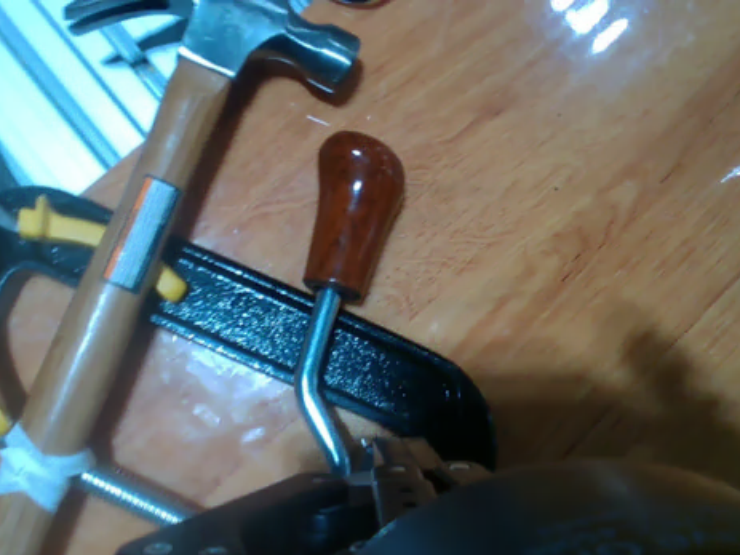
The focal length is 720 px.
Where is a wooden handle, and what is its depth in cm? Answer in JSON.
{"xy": [358, 162], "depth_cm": 33.0}
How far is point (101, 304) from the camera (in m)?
0.331
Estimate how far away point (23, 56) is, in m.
0.397
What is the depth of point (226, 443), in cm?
37.2
